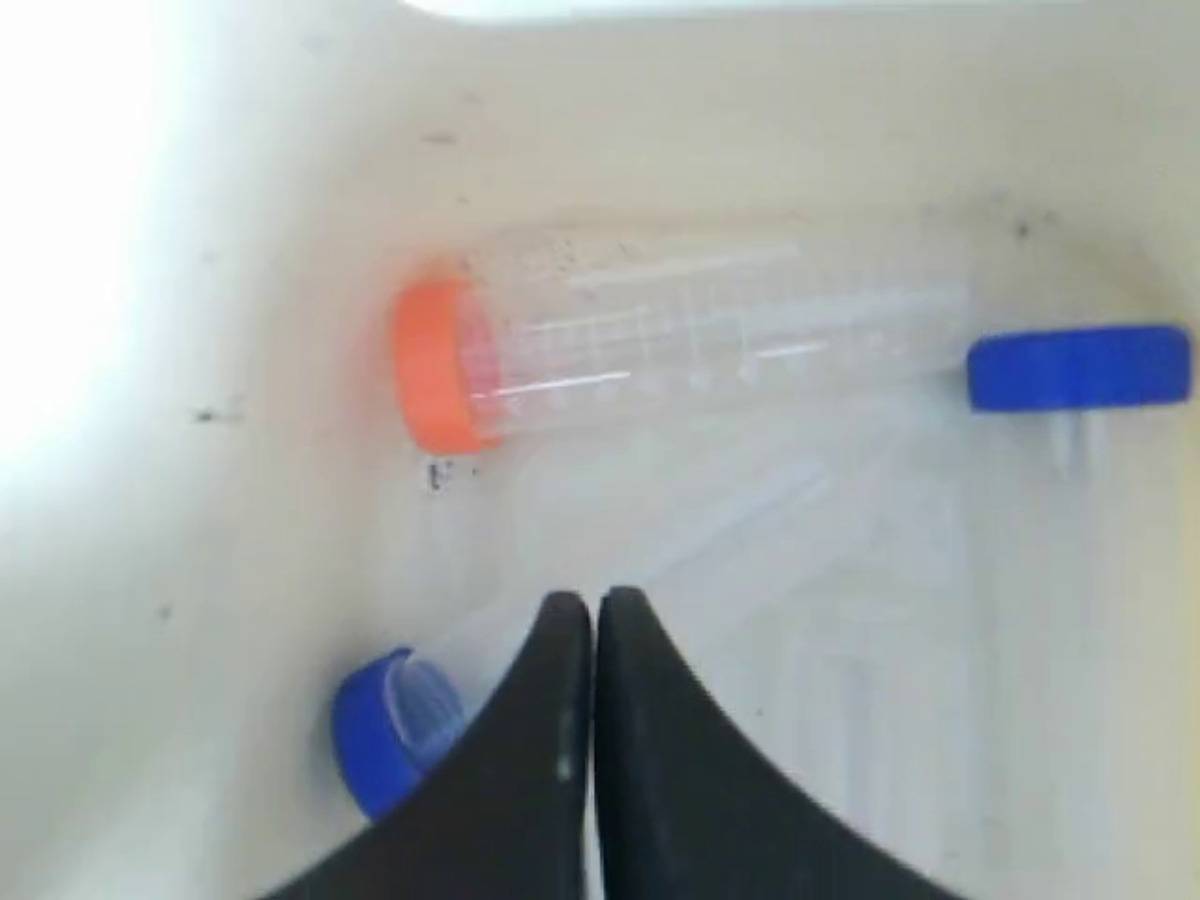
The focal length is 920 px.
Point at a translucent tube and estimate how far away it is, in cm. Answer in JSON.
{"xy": [702, 332], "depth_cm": 18.0}
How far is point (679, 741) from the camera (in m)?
0.081
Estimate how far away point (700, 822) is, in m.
0.069
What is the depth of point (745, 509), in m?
0.189
